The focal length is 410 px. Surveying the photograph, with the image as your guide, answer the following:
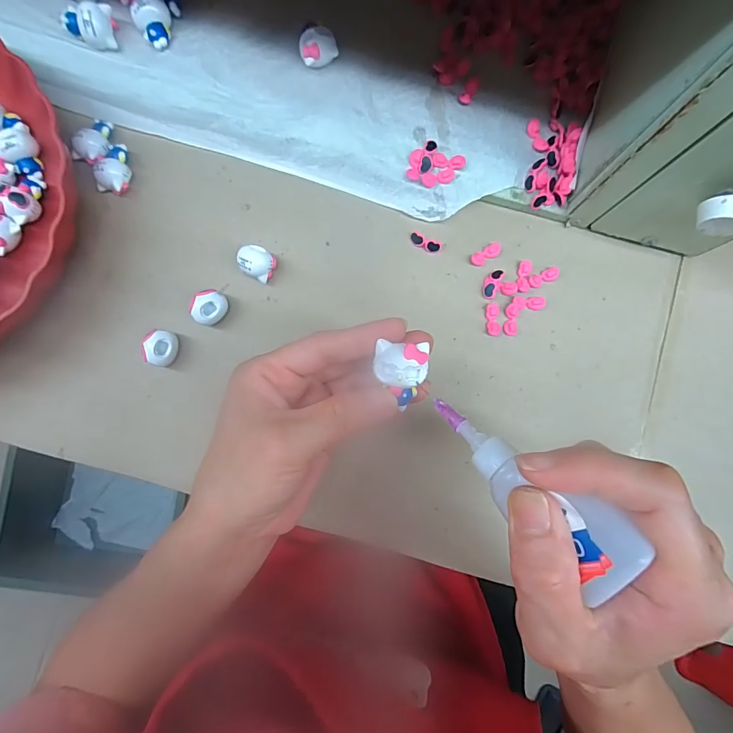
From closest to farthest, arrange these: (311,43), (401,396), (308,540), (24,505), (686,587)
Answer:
(686,587) → (401,396) → (311,43) → (308,540) → (24,505)

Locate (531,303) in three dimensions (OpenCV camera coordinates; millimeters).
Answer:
(124, -47, 308)

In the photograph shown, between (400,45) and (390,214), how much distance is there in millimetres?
122

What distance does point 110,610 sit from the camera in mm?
242

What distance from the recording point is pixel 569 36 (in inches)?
11.99

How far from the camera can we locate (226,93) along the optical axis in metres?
0.300

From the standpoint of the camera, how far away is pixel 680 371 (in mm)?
312

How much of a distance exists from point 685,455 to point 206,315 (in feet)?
1.202

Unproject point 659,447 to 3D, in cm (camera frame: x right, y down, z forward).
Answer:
(21.9, 6.1, 30.7)

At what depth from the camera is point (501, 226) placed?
31.5cm

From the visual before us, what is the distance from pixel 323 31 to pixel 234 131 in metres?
0.092

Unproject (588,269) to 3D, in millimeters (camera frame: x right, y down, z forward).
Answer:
(171, -74, 315)

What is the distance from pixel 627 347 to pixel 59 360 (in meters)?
0.423

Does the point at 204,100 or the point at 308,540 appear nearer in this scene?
the point at 204,100

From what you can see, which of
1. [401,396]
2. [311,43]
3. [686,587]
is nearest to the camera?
[686,587]

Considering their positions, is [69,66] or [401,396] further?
[69,66]

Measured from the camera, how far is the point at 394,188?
309mm

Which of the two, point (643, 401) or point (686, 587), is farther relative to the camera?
point (643, 401)

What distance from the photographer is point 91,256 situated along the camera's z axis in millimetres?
301

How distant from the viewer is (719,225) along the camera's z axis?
0.237 m

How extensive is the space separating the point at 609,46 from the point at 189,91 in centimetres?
30.7

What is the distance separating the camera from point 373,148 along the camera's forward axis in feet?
0.991

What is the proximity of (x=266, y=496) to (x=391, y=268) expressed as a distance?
19.5cm
